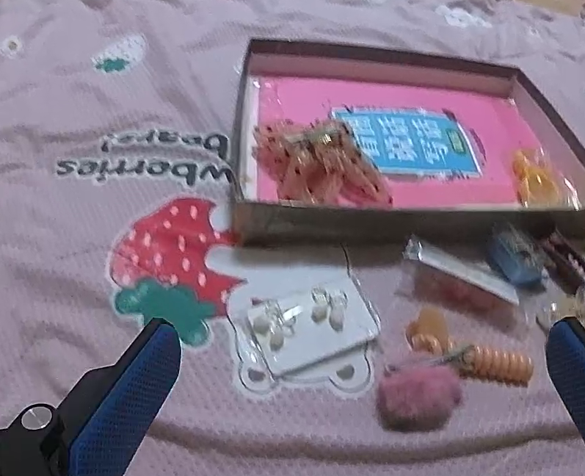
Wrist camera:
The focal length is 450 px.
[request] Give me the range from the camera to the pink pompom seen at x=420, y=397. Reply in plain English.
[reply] The distance between the lens and the pink pompom seen at x=420, y=397 is 20.0 centimetres.
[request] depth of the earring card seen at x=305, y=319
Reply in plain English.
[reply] The range from the camera to the earring card seen at x=305, y=319 is 24.6 centimetres.
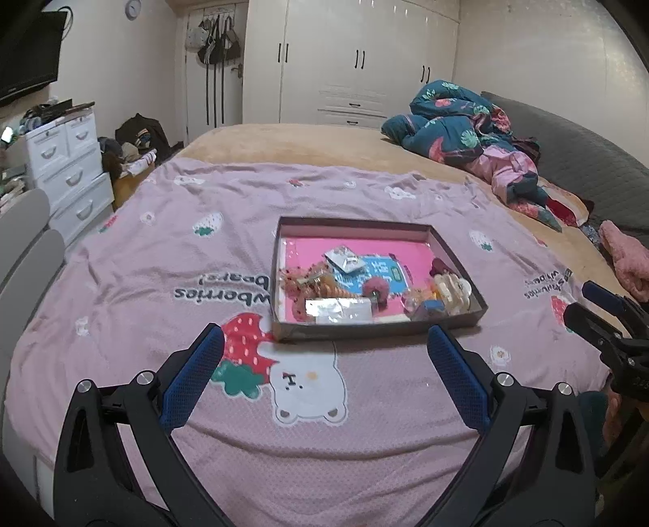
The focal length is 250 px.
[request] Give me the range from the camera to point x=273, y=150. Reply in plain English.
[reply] The distance between the lens and point x=273, y=150 is 92.8 centimetres.
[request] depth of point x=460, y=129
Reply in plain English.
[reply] The range from the camera to point x=460, y=129 is 102.3 centimetres.
